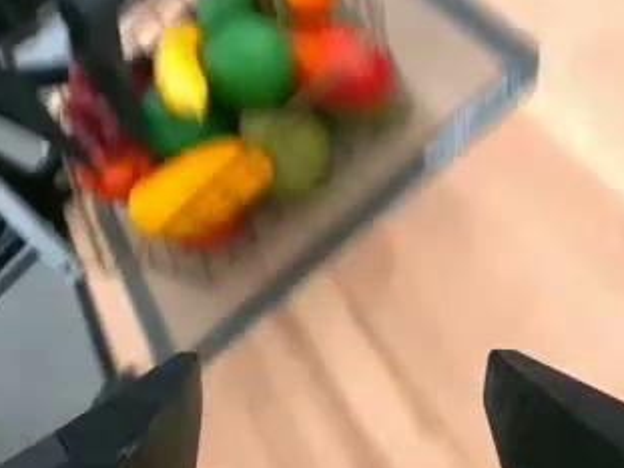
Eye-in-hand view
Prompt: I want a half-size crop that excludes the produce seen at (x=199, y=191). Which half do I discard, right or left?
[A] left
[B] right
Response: [A] left

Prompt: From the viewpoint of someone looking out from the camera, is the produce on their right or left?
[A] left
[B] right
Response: [A] left

